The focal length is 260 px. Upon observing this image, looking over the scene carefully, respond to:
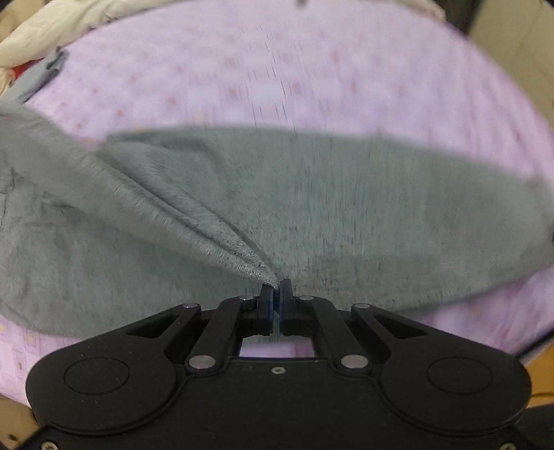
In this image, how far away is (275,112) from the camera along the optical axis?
27.0 cm

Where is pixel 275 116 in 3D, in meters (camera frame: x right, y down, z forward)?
(-0.004, -0.133, 0.267)

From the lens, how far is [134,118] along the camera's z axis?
26.6 centimetres

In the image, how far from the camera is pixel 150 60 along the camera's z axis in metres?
0.327

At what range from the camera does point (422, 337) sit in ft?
0.218

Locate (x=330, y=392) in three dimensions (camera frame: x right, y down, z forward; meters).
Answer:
(0.012, 0.036, 0.051)

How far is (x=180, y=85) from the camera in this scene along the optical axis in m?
0.290

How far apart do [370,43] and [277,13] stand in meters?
0.210

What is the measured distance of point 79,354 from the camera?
52mm

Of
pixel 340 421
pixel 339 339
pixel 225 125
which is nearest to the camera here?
pixel 340 421

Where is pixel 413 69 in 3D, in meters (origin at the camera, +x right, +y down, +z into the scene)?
(0.225, -0.278, 0.323)

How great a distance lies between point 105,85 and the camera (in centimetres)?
30.0

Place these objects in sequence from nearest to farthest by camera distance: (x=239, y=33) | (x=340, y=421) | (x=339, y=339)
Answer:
(x=340, y=421), (x=339, y=339), (x=239, y=33)

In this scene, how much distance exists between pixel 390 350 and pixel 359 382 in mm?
17

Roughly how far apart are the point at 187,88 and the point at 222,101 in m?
0.063

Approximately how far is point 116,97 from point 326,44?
34.1cm

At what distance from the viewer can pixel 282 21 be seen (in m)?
0.375

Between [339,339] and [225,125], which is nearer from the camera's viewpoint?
[339,339]

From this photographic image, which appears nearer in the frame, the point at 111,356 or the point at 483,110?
the point at 111,356

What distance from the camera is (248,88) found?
28.6 cm

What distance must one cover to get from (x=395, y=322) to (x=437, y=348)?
0.023 meters

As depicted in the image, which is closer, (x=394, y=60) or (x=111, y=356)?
(x=111, y=356)

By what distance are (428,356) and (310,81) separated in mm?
333
